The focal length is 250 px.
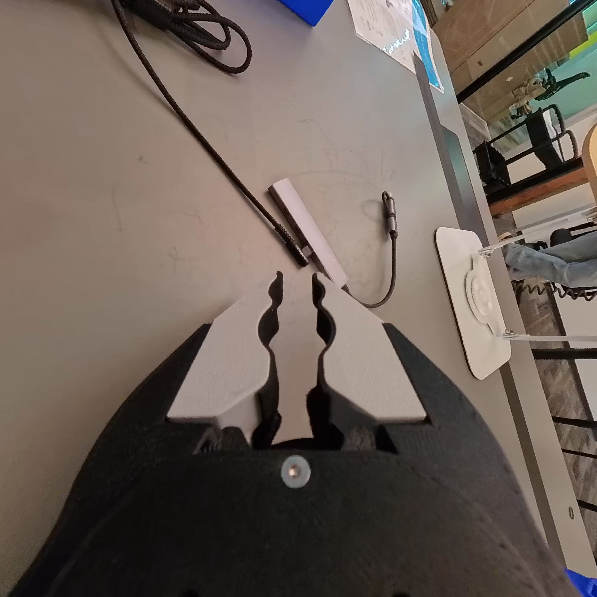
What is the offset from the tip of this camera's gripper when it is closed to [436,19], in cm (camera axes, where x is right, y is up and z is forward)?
(142.2, 287.3, 243.7)

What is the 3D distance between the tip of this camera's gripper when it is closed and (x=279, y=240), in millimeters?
65

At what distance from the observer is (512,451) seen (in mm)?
368

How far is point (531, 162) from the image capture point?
3.04 metres

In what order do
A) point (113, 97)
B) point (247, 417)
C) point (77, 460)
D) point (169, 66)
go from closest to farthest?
point (247, 417) < point (77, 460) < point (113, 97) < point (169, 66)

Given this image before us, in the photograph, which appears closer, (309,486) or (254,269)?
(309,486)

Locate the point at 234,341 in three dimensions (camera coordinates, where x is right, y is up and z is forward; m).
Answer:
(-0.022, -0.015, 0.085)

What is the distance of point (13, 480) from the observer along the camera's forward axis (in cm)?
10.3

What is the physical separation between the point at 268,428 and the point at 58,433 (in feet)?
0.35

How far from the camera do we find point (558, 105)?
358.9 centimetres

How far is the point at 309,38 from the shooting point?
0.29 m

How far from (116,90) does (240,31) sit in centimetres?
11.1

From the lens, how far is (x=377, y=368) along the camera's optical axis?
0.250 feet

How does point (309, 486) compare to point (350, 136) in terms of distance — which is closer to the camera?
point (309, 486)

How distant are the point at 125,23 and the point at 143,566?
0.25m

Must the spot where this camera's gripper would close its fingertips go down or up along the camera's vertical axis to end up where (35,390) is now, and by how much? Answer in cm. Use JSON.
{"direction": "down", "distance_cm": 5.6}

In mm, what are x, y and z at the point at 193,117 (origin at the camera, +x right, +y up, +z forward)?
(-78, 133, 185)

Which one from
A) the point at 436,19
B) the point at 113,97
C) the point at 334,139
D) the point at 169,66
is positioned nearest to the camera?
the point at 113,97

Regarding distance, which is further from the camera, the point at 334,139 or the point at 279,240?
the point at 334,139

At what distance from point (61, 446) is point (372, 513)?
0.14m

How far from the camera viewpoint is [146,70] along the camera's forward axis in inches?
6.44

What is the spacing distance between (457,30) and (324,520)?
3808mm

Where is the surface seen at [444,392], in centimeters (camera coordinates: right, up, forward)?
(4.1, -2.6, 7.0)

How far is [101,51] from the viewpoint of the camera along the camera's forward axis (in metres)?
0.16

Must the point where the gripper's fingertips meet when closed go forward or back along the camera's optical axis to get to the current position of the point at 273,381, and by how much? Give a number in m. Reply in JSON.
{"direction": "back", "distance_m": 0.078}

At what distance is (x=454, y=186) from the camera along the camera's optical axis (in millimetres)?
448

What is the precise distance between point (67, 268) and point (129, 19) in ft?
0.59
